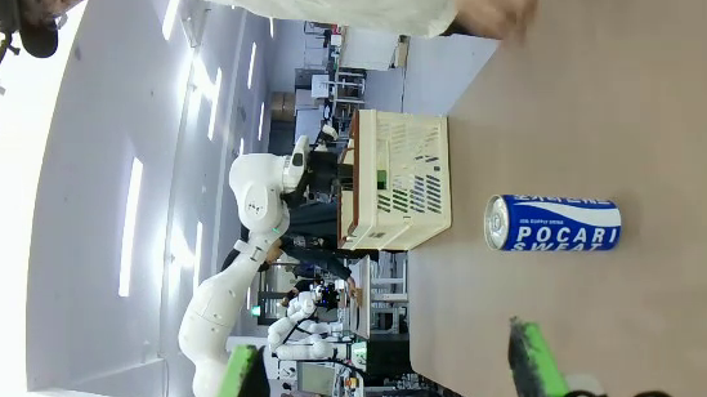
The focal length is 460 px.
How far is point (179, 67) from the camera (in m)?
3.581
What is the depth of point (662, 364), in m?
0.356
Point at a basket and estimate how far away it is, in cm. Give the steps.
Pixel: (397, 205)
Edges: (353, 179), (448, 179)
Apparent size = 448 − 353 = 95 px
True size ≈ 20.3 cm
Depth = focal length × true size / apparent size = 460 × 20.3 / 95 = 98.3 cm
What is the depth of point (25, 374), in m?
1.583
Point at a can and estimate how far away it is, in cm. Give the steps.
Pixel: (519, 223)
Edges: (553, 197), (553, 250)
Apparent size = 250 − 197 = 53 px
True size ≈ 5.0 cm
Depth = focal length × true size / apparent size = 460 × 5.0 / 53 = 43.4 cm
